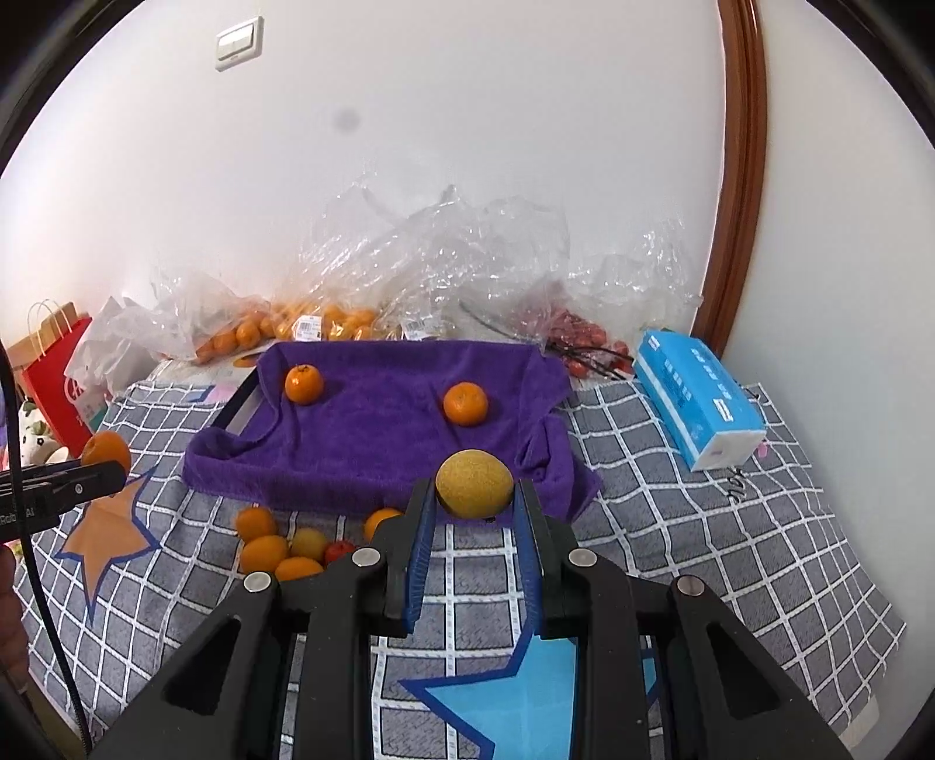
**Question:** If you measured both the blue tissue pack and the rough yellow-green round fruit @ x=472, y=481, which would turn out narrower?
a. the blue tissue pack
b. the rough yellow-green round fruit
**Answer:** b. the rough yellow-green round fruit

**Question:** In camera-relative terms, what left/right, up/down and forward/back movement carries the rough yellow-green round fruit @ x=472, y=481 to the position of the blue tissue pack @ x=716, y=425?
a. right: 208 mm, up: 3 mm, forward: 146 mm
b. left: 208 mm, up: 3 mm, forward: 146 mm
**Answer:** a. right: 208 mm, up: 3 mm, forward: 146 mm

**Question:** The purple towel @ x=352, y=452 is the target. Which way does the blue tissue pack have to move in the image to reach it, right or left?
a. left
b. right
**Answer:** a. left

**Question:** If the purple towel @ x=352, y=452 stays put, does the rough yellow-green round fruit @ x=472, y=481 need a nudge closer to the camera or farther from the camera to meet it?
a. farther
b. closer
**Answer:** a. farther

